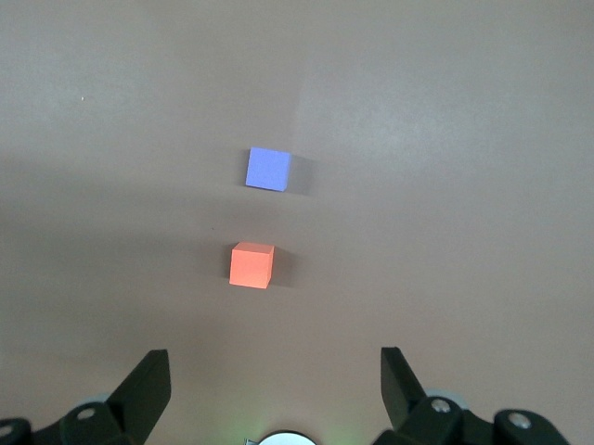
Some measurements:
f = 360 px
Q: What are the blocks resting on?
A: The blocks are resting on a plain, grayish flat surface.
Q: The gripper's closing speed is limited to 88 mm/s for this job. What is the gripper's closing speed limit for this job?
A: The closing speed limit is 88 mm/s.
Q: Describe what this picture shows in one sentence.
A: Two small colored blocks sit apart on a plain grayish surface, with the black fingers of a gripper at the bottom corners of the view.
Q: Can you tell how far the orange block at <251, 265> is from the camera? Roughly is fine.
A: It's 59 cm away.
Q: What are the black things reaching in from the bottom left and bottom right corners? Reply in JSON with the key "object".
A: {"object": "gripper fingers"}
